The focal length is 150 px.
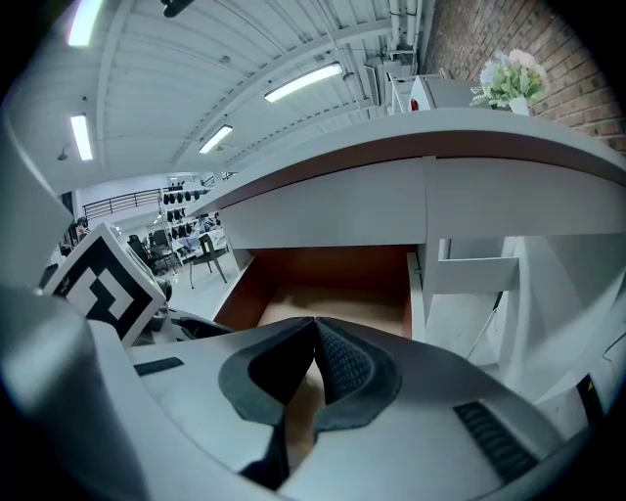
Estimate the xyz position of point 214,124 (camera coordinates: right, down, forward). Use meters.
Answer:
(-1.966, -2.411, 2.095)

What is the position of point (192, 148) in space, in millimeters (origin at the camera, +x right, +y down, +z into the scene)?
(-2837, -2291, 2475)

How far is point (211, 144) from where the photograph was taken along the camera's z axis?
2.418m

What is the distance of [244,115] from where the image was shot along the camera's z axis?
2.277 m

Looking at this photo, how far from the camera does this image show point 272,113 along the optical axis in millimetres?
2451

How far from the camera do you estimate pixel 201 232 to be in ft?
4.857

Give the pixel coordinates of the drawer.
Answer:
(333, 280)

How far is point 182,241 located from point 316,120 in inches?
143.20

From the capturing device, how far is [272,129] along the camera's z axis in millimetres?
3139

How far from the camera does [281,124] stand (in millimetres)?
3007

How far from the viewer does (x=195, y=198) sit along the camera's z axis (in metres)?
3.347

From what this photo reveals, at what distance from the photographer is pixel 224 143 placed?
300.0cm
